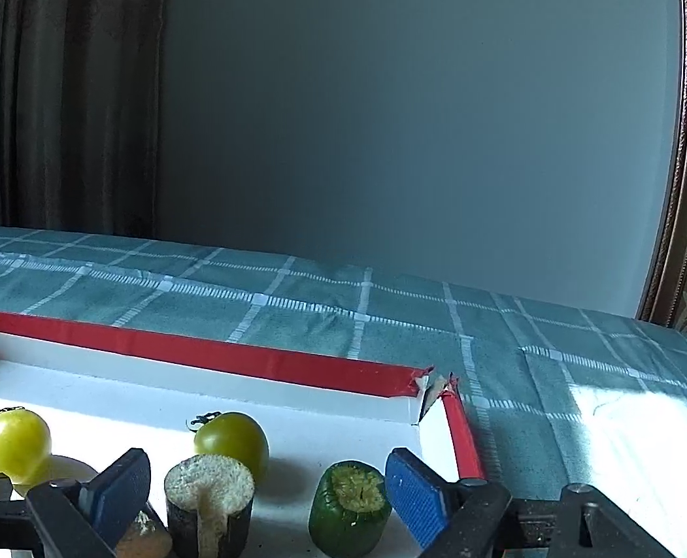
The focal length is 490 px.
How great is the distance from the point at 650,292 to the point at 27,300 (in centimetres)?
97.6

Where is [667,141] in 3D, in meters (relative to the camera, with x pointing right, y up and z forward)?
(0.645, 0.287, 0.785)

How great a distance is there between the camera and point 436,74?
973 mm

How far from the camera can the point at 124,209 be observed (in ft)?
3.99

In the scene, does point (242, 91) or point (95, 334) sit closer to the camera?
point (95, 334)

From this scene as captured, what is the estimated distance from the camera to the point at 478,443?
26.9 cm

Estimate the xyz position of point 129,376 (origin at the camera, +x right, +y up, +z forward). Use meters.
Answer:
(-0.127, -0.056, 0.267)

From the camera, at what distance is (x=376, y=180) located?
3.539ft

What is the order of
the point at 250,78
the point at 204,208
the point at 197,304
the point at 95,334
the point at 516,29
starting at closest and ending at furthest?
the point at 95,334, the point at 197,304, the point at 516,29, the point at 250,78, the point at 204,208

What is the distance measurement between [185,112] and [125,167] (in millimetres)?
218

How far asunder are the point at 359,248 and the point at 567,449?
0.88 metres

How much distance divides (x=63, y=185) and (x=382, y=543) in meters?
1.09

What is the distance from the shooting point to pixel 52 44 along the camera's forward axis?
808mm

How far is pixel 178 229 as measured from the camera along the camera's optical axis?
50.65 inches

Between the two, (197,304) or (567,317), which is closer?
(197,304)

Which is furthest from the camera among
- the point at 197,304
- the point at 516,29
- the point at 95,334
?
the point at 516,29

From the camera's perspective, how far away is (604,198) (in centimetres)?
89.3

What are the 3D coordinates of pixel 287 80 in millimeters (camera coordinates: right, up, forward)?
(-117, 472, 1088)

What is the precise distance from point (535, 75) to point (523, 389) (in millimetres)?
794

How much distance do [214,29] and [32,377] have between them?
111.7 cm

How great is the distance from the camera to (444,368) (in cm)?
35.9

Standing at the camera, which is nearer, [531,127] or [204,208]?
[531,127]

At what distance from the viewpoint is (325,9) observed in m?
1.02
